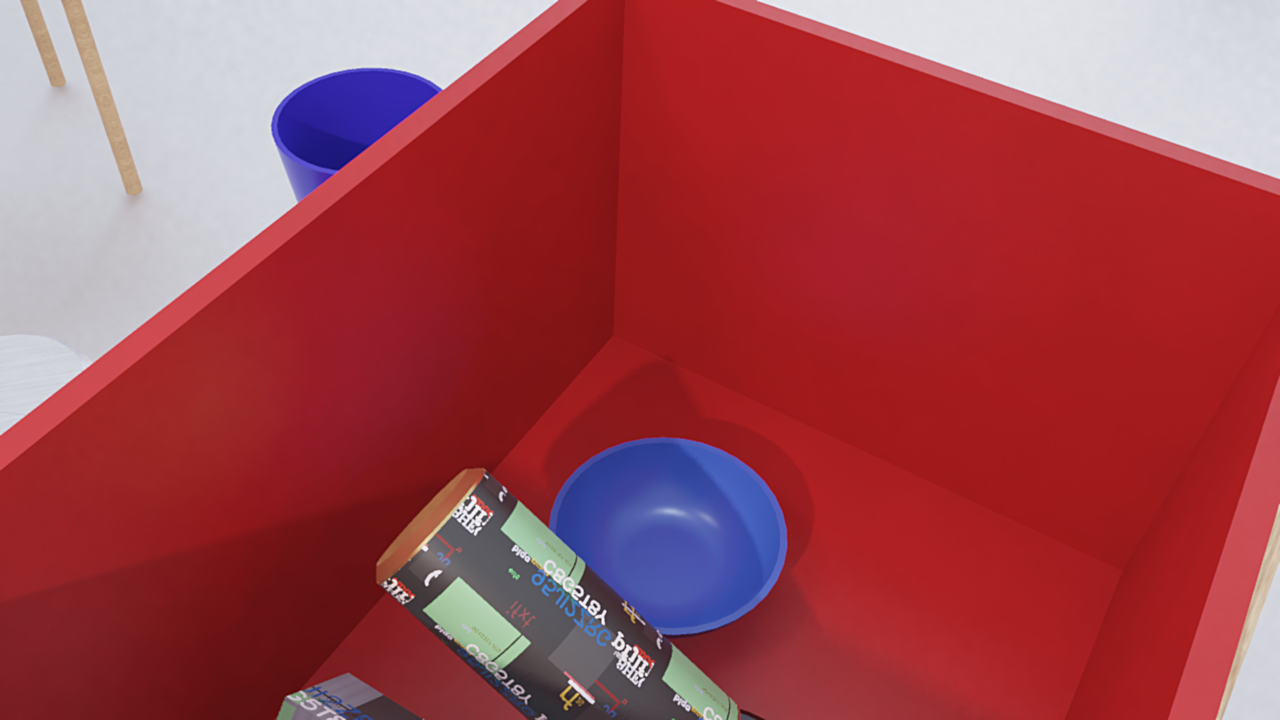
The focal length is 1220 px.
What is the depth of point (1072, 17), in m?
2.597
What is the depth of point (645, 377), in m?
0.644
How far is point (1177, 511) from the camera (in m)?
0.460
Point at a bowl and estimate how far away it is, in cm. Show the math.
Location: (675, 531)
Edges: (601, 453), (759, 601)
Size in pixels = √((759 - 601)² + (601 - 453)²) = 216 px
Actual size ≈ 10.0 cm
Distance from the camera = focal length × actual size / size in pixels = 1220 × 10.0 / 216 = 56.5 cm
